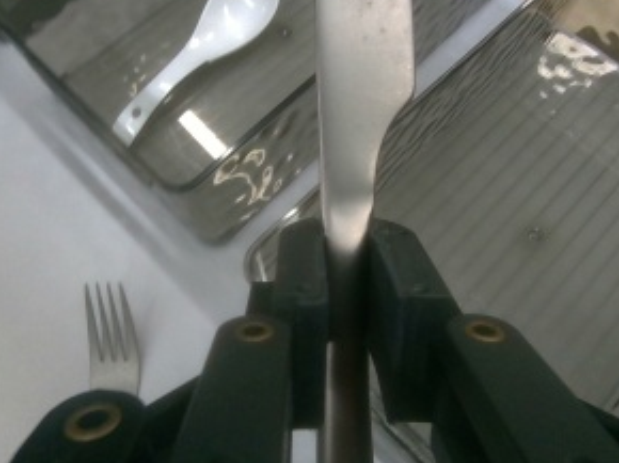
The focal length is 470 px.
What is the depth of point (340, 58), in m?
0.094
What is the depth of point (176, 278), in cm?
24.0
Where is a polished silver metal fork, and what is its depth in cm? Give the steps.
Pixel: (112, 333)
Opposite edges: (90, 340), (134, 337)
Size in the image = √((134 - 90)² + (340 - 337)²) = 44 px
True size ≈ 2.2 cm
Depth = focal length · true size / size in the image = 470 · 2.2 / 44 = 23.5 cm
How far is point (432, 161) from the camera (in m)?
0.263
